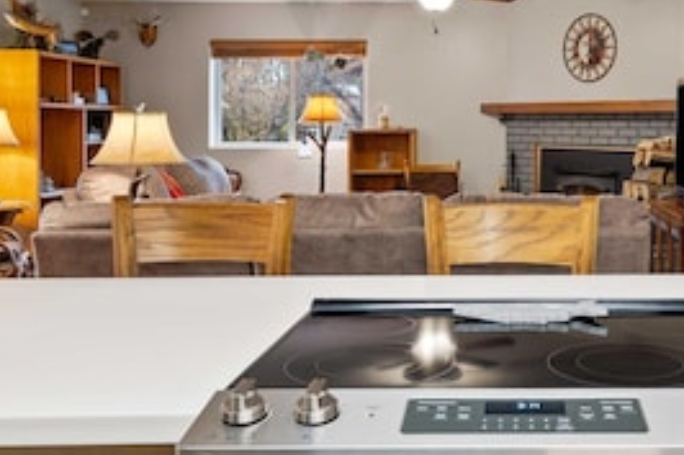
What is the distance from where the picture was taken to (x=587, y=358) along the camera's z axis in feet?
3.81

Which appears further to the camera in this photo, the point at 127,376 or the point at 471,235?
the point at 471,235

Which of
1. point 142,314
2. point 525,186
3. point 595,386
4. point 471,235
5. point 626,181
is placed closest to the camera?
point 595,386

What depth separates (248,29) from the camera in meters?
8.10

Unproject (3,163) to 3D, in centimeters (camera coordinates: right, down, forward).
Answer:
(-233, -50, 675)

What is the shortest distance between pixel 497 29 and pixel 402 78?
3.26 ft

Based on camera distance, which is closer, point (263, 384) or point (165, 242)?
point (263, 384)

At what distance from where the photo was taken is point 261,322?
1434 mm

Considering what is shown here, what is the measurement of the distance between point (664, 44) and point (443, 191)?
238cm

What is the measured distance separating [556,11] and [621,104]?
3.85ft

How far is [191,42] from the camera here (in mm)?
8224

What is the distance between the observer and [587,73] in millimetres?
6808

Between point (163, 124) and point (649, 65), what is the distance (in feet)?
11.8

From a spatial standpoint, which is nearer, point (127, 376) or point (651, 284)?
point (127, 376)

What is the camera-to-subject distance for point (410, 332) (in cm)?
134

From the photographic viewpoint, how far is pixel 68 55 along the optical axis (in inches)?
285

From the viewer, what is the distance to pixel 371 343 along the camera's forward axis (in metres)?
1.28

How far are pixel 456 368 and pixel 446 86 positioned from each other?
6913 millimetres

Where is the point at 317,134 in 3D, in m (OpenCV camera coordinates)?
(-0.19, -0.86, 8.06)

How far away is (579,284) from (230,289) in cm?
66

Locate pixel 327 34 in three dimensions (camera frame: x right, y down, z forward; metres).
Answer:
(-0.11, -1.79, 7.99)

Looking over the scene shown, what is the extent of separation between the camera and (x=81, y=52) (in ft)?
25.3

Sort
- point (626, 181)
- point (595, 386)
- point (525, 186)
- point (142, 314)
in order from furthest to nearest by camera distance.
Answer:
point (525, 186)
point (626, 181)
point (142, 314)
point (595, 386)
